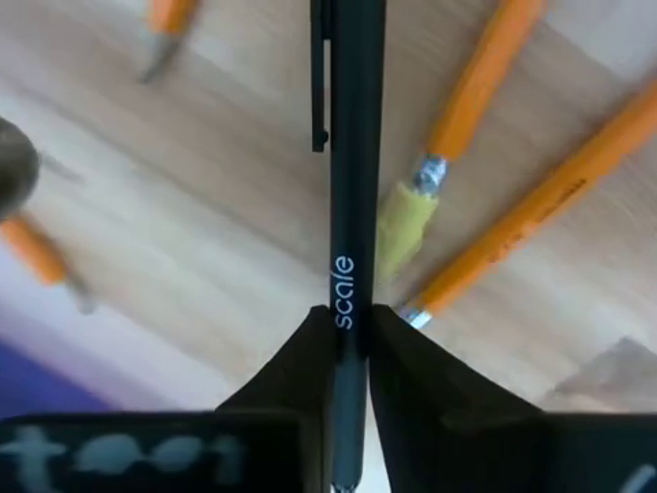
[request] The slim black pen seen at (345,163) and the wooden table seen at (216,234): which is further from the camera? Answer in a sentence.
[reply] Comparing how far the slim black pen seen at (345,163) and the wooden table seen at (216,234) are from the camera, the farther is the wooden table.
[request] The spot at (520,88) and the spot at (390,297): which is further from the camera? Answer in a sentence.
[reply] Comparing how far the spot at (520,88) and the spot at (390,297) are from the camera, the farther is the spot at (390,297).
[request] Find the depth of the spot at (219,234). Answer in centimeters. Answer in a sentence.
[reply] In camera coordinates, the spot at (219,234) has a depth of 13 centimetres.
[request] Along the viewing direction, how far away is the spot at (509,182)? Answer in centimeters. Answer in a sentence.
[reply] Measured from the camera, the spot at (509,182) is 10 centimetres away.
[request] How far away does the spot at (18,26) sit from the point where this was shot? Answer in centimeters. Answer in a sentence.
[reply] The distance from the camera to the spot at (18,26) comes out to 11 centimetres.
